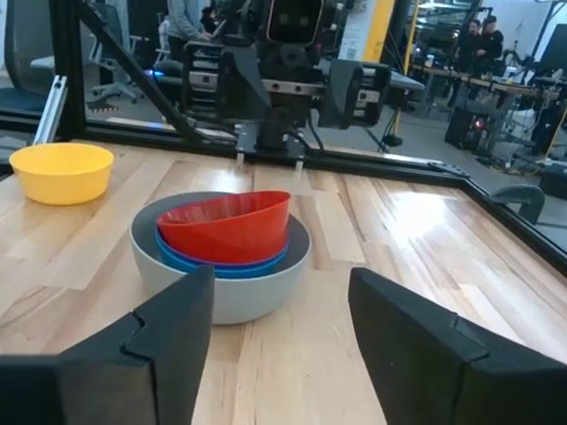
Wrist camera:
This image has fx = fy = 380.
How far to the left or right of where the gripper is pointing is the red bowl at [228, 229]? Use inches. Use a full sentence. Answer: The horizontal offset in the image from the tool tip to the red bowl at [228, 229] is 1.1 inches to the left.
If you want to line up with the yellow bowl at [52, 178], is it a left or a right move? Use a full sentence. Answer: In this image, the yellow bowl at [52, 178] sits on the gripper's left.
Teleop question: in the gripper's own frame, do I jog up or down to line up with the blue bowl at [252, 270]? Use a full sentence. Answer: In the tool frame, pointing straight at the blue bowl at [252, 270] requires the gripper to move down.
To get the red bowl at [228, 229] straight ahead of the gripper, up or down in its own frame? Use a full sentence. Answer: To aim directly at the red bowl at [228, 229], the end effector must shift, in its own frame, down.
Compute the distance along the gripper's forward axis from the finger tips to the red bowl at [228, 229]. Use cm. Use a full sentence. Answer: Along where the gripper points, the separation between its tips and the red bowl at [228, 229] is 16.4 centimetres.
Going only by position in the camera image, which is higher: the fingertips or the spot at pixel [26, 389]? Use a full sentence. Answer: In the camera image, the fingertips appear higher than the spot at pixel [26, 389].
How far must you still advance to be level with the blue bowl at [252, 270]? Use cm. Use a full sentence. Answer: The axial distance from the jaws to the blue bowl at [252, 270] is 15.9 centimetres.
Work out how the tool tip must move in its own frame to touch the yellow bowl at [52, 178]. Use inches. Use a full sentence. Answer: Using the gripper's own axes, the move from the fingertips to the yellow bowl at [52, 178] is 9.5 inches to the left, 2.3 inches down and 12.8 inches forward.
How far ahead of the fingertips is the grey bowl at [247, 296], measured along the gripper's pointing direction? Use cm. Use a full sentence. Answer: The grey bowl at [247, 296] lies ahead of the gripper tips, along the gripper axis, by 14.7 centimetres.
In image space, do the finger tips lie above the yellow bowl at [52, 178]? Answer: No.
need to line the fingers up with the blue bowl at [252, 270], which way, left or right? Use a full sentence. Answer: With the gripper as reference, the blue bowl at [252, 270] sits to the left.
